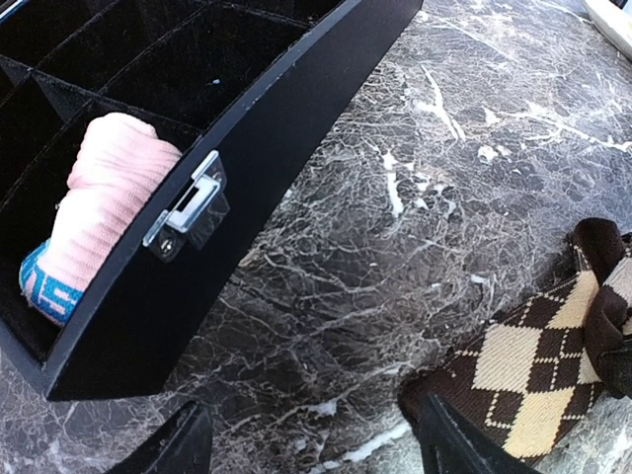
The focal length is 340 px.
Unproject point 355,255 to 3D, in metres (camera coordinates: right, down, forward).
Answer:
(0.022, 0.008, 0.156)

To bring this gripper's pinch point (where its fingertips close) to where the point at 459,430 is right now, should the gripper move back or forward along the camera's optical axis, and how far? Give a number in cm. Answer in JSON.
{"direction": "back", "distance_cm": 2.5}

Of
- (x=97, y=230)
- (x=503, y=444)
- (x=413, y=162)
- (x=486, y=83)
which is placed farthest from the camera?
(x=486, y=83)

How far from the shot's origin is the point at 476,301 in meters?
0.149

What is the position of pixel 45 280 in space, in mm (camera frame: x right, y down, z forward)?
(-83, 14, 85)

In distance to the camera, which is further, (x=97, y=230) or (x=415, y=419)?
(x=415, y=419)

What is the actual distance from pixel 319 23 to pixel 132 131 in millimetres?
82

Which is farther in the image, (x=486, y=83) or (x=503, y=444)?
(x=486, y=83)

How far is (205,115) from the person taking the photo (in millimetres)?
182

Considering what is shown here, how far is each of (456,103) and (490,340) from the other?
0.499 feet

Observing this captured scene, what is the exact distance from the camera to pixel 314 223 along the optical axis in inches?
6.37

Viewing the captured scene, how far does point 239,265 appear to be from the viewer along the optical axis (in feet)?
0.501

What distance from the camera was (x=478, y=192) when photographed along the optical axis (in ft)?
0.567

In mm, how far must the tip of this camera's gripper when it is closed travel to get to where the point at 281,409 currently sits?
45

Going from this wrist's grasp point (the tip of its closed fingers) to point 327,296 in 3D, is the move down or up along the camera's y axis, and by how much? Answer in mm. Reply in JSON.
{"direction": "up", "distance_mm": 26}

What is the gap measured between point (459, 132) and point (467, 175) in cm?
3.2

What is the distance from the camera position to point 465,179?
6.91 inches

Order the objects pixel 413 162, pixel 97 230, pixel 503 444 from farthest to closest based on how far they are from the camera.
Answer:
pixel 413 162 > pixel 503 444 > pixel 97 230

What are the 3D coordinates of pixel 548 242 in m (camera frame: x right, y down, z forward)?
(0.139, 0.002, 0.162)

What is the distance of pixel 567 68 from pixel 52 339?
0.415 m

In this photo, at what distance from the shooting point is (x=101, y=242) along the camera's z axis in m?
0.095

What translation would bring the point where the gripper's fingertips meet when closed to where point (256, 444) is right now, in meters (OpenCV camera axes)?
(-0.024, 0.034, 0.032)

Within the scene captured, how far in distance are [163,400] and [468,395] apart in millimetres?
132

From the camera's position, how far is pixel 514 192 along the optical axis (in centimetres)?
17.4

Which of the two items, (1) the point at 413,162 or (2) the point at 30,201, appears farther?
(1) the point at 413,162

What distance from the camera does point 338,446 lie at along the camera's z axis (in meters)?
0.123

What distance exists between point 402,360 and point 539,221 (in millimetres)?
117
